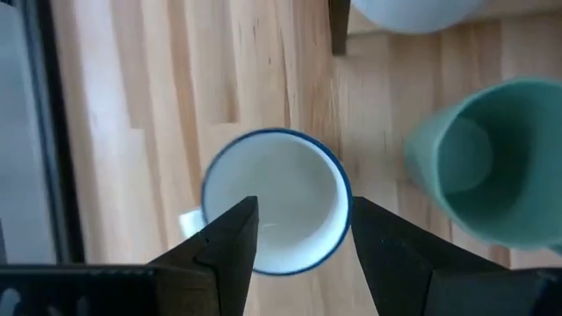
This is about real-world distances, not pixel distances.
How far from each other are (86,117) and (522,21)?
40.1 centimetres

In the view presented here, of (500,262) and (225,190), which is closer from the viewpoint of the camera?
(225,190)

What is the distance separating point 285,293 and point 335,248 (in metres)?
0.143

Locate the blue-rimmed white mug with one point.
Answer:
(277, 202)

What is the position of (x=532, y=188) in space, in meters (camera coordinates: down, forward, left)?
(0.018, 0.181, -0.161)

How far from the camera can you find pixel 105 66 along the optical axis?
281 millimetres

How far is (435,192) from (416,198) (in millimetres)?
99

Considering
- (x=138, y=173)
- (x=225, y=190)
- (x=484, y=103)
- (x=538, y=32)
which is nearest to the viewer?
(x=225, y=190)

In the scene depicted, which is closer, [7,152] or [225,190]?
[225,190]

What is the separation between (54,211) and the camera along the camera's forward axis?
0.939 feet

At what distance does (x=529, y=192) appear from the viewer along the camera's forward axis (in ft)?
0.592

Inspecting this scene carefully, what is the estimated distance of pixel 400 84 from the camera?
0.784 ft

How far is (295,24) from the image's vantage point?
24.9cm

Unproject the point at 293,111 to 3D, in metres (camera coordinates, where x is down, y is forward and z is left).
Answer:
(-0.044, 0.255, -0.010)

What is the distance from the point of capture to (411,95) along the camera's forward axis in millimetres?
238

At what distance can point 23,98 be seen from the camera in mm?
284

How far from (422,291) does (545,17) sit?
10.67 inches

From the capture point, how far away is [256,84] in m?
0.258
